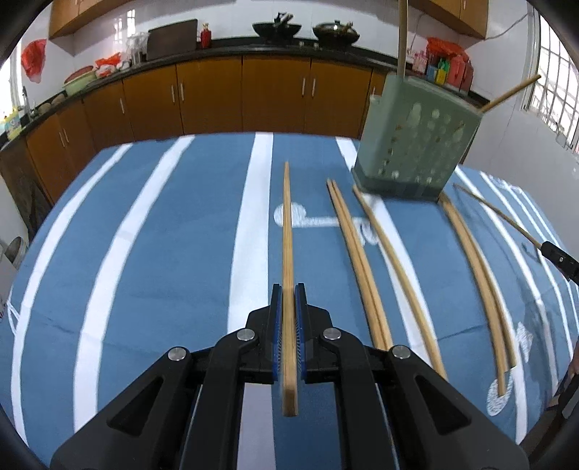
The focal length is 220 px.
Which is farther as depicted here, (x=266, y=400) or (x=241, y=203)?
(x=241, y=203)

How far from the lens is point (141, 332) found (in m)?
0.12

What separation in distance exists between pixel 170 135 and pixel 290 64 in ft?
2.78

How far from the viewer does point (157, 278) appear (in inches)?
6.16

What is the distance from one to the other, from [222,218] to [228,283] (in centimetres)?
7.1

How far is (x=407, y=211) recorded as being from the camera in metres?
0.24

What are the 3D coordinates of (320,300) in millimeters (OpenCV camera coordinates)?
(23, 49, 159)

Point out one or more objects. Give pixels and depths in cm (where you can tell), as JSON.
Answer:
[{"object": "green perforated holder", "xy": [415, 144], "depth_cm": 19.9}, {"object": "cloth", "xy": [163, 253], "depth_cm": 17.3}, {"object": "wooden chopstick", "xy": [287, 223]}]

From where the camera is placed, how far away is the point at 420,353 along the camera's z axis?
0.13 meters

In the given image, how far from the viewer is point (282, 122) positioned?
1.25 meters

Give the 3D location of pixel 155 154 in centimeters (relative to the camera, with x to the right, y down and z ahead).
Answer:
(-20.3, -12.2, 28.3)

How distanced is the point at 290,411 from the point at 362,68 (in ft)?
4.81

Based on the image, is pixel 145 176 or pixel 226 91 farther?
pixel 226 91

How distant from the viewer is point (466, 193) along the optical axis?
297 millimetres

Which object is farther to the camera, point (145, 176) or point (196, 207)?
point (145, 176)

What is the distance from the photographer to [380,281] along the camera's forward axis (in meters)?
0.17

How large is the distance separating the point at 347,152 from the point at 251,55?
3.474ft

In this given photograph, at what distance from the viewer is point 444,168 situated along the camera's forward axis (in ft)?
0.73
